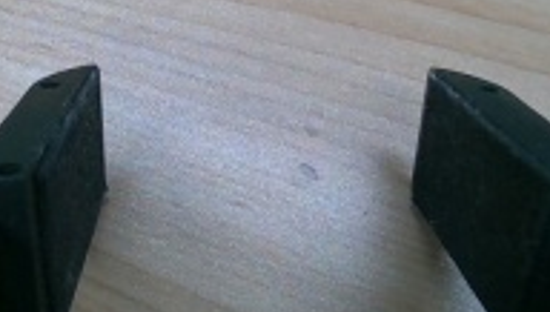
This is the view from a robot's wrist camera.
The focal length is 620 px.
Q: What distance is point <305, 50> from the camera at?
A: about 121 millimetres
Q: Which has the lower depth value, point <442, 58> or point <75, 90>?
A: point <75, 90>
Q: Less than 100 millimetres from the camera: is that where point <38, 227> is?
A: yes
